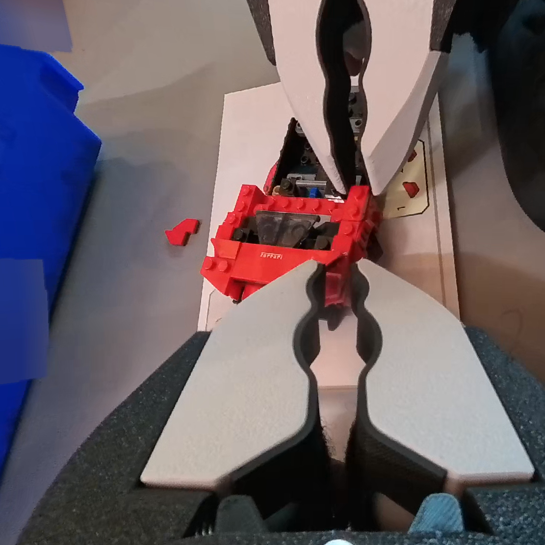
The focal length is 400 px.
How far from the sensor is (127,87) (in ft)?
1.05

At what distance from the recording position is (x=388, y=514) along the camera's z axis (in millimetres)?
134

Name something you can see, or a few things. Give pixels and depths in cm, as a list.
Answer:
- instruction booklet [235, 147]: 24.5 cm
- red lego car [291, 239]: 16.6 cm

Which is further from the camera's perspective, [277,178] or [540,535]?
[277,178]

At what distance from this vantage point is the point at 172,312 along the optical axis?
0.22 metres

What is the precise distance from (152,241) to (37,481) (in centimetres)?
13.7

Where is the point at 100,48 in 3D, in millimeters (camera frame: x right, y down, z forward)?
(-134, -180, 358)

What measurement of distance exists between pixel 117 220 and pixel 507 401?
0.818 ft

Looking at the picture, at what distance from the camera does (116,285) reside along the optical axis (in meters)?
0.25

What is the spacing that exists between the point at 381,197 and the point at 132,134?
19.1 centimetres

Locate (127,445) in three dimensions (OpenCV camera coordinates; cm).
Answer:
(-2.5, 3.1, 7.3)

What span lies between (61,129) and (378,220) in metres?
0.20

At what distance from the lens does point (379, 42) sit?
13.2 centimetres

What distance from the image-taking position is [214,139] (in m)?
0.26

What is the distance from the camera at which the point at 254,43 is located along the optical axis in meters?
0.28

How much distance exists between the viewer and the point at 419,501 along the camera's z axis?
64 millimetres
